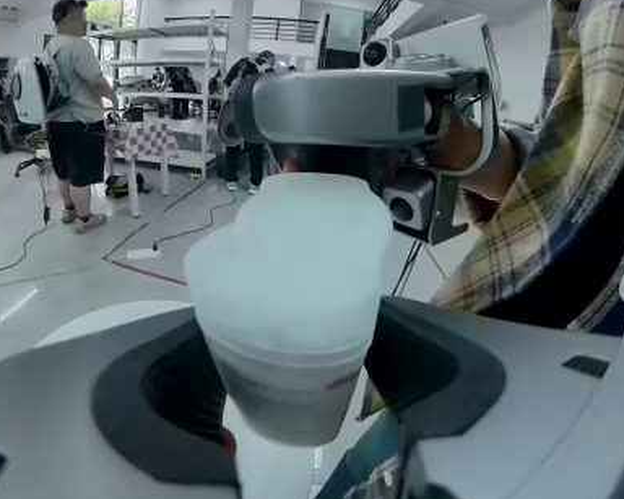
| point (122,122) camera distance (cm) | 145 |
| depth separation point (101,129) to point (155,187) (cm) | 105 |
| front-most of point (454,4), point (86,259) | point (86,259) |
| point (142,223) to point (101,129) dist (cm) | 81 |
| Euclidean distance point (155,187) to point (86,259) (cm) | 130 |
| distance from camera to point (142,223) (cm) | 176 |
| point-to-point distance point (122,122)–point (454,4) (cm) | 413 |
